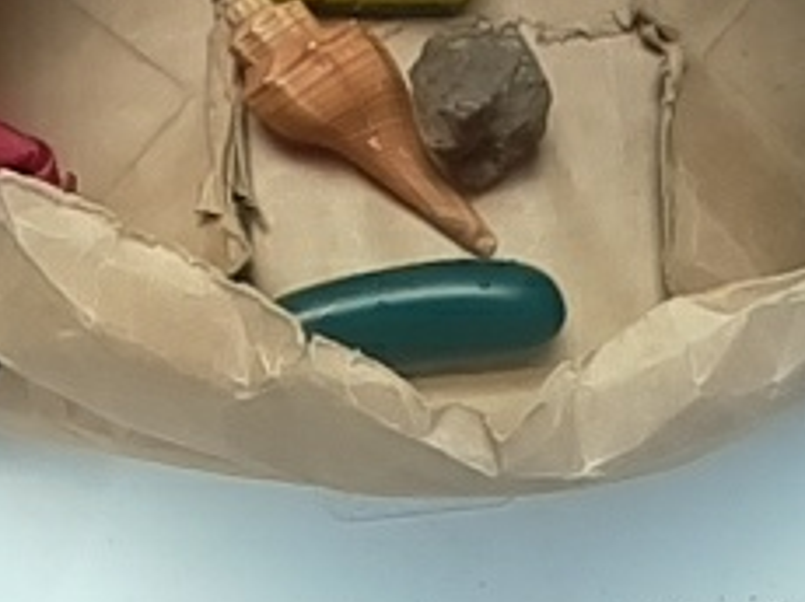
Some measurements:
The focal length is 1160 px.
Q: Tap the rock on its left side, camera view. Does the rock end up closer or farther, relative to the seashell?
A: Farther.
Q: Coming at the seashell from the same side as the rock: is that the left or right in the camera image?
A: Right.
